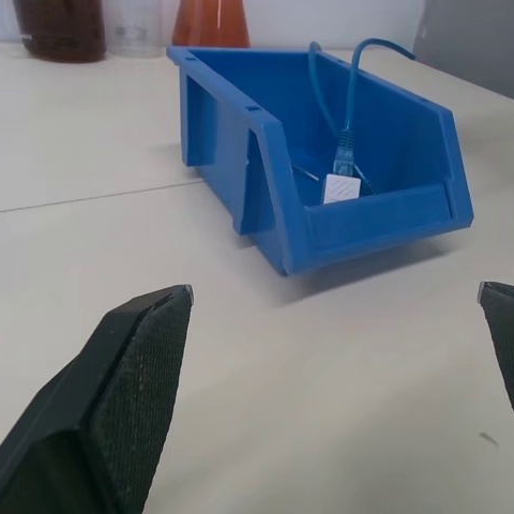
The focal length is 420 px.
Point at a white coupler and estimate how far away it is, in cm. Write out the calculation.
Location: (339, 189)
Edges: (324, 188), (358, 193)
Apparent size = √((358 − 324)² + (193 − 188)²) = 34 px
True size ≈ 2.1 cm
Distance from the camera = focal length × true size / apparent size = 420 × 2.1 / 34 = 25.9 cm
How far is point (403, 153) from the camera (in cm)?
26.6
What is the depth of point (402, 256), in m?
0.257
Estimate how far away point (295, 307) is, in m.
0.209
